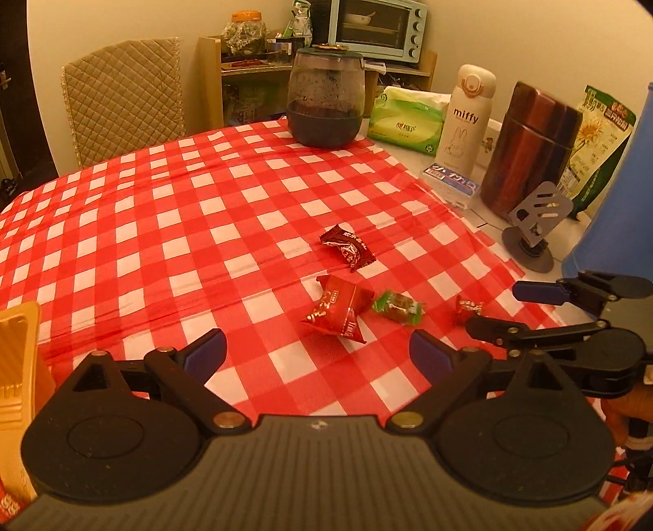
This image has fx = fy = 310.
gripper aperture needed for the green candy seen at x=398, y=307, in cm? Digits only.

2.4

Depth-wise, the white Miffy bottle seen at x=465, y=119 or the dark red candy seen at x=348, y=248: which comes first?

dark red candy

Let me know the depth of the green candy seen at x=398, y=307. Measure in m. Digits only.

0.245

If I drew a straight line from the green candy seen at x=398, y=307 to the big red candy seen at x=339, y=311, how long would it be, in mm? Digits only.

57

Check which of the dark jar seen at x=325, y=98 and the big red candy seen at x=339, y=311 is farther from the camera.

dark jar

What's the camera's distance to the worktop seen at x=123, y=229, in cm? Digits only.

30.5

